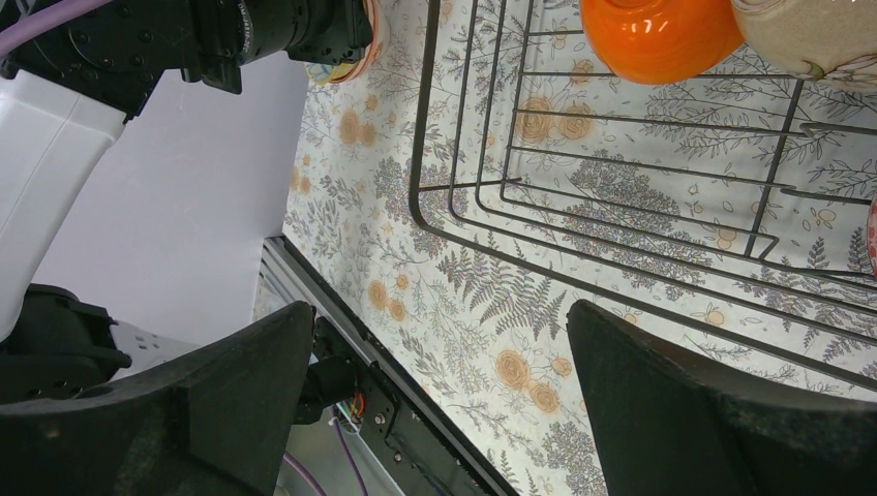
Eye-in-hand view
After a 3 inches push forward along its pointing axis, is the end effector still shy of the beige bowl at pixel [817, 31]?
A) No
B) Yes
B
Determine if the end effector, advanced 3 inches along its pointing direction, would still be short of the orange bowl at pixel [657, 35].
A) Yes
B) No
A
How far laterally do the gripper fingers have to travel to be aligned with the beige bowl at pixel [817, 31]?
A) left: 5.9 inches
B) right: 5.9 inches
B
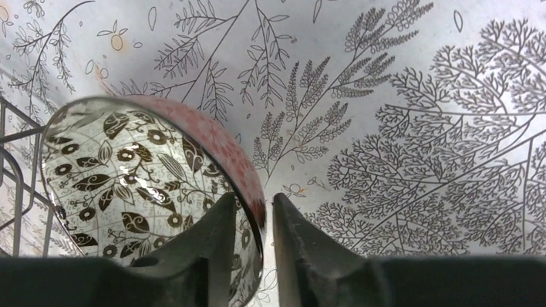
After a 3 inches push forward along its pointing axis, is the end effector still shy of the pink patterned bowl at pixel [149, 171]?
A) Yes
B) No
B
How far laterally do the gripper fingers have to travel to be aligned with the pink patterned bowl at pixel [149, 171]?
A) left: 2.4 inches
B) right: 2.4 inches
A
